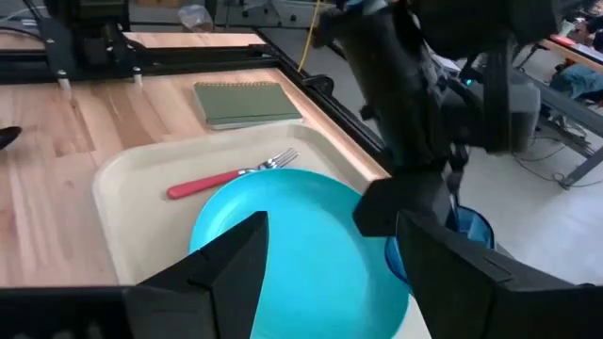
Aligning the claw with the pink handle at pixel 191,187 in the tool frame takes 16 cm left and 10 cm down.
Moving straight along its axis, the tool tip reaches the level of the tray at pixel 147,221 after 21 cm.
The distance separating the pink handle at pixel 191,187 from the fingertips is 33 cm.
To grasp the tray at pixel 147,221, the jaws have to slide left.
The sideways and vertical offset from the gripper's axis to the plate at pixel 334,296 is 2 cm right and 19 cm down.
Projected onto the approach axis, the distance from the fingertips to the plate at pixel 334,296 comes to 17 cm.
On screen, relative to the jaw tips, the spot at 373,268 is lower.
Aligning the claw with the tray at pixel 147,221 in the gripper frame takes 19 cm left and 12 cm down.
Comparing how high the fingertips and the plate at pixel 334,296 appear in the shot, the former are higher.
